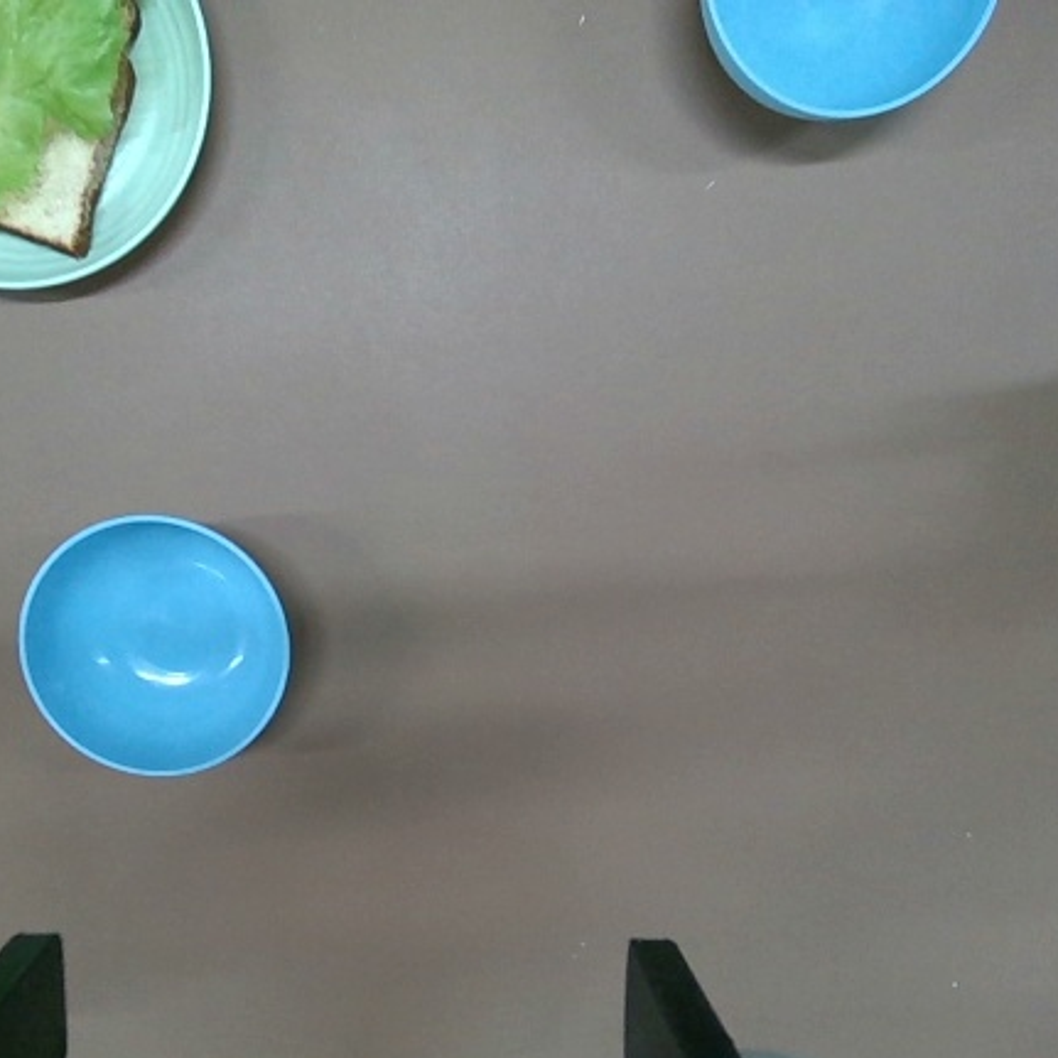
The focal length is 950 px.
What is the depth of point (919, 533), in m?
0.51
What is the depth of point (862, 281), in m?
0.49
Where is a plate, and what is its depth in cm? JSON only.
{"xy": [150, 150], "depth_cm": 46.7}
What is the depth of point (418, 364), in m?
0.49
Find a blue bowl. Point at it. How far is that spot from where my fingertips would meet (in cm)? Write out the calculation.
Where the fingertips would meet: at (350, 959), depth ≈ 16.4 cm
Blue bowl: at (155, 649), depth ≈ 50.9 cm
Forward = object depth − fingertip depth = 50.9 − 16.4 = 34.5 cm
Right of the fingertips ≈ -12.6 cm
Down from the fingertips ≈ -3.6 cm
Distance = √(forward² + right² + down²) = √(34.5² + (-12.6)² + (-3.6)²) = 36.9 cm
